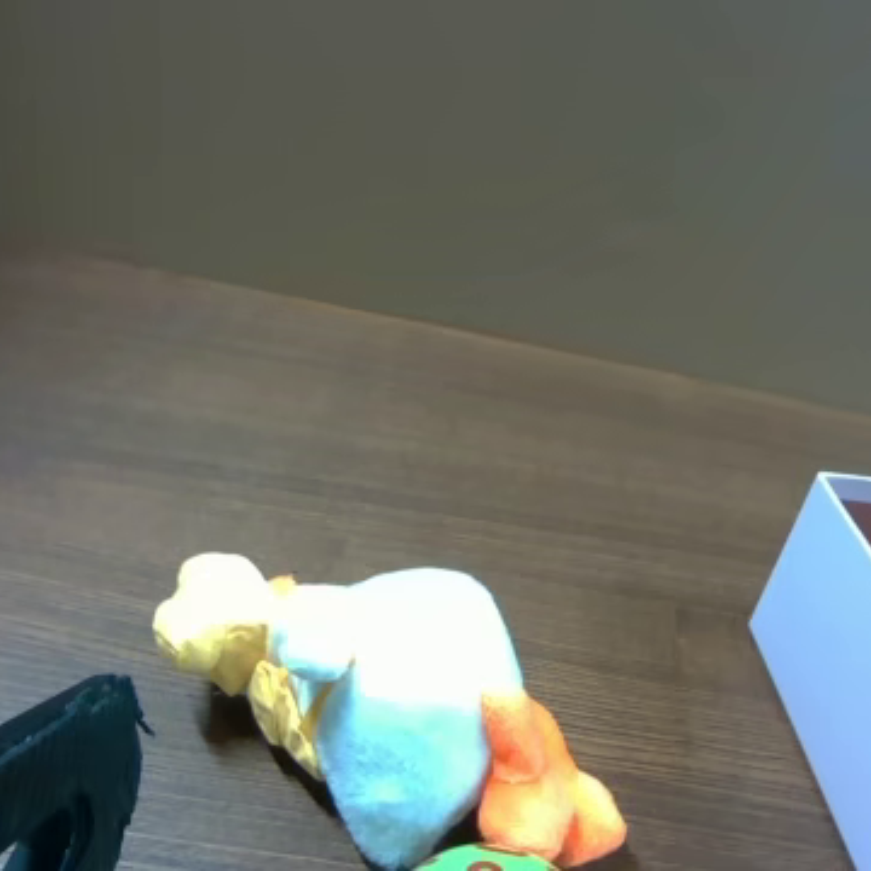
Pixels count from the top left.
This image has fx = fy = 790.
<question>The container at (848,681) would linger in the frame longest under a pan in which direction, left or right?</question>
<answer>right</answer>
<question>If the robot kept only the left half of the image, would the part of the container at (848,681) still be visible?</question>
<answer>no</answer>
